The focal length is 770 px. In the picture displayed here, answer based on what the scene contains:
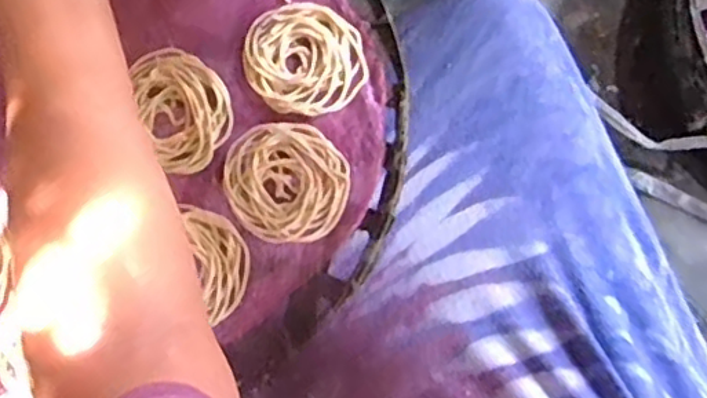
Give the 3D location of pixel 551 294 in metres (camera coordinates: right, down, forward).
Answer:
(0.124, 0.059, 0.499)

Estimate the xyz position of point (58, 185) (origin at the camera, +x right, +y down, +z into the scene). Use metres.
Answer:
(-0.132, -0.006, 0.338)

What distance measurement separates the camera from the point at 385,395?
0.475 meters

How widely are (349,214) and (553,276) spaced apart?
140 mm

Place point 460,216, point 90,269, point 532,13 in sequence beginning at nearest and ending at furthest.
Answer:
point 90,269 → point 460,216 → point 532,13

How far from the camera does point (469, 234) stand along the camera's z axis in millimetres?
512

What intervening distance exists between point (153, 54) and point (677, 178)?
473mm

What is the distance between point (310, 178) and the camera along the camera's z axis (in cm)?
46.3

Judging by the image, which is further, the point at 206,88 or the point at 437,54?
the point at 437,54

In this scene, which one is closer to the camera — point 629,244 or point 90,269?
point 90,269

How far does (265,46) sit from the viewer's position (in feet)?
1.552

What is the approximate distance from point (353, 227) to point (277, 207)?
1.84 inches

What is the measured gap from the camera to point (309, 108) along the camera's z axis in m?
0.470

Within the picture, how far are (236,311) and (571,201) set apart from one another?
23.6 centimetres

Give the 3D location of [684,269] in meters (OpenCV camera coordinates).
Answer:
(0.271, 0.058, 0.664)

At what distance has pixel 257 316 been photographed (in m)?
0.443

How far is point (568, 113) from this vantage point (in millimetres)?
547

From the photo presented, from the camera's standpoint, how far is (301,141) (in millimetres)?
465

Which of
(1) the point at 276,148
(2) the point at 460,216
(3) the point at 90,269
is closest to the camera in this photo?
(3) the point at 90,269

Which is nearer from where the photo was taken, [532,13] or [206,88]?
[206,88]

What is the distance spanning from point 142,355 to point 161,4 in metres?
0.247

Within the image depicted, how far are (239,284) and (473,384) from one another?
0.153 metres

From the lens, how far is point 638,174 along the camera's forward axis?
27.28 inches
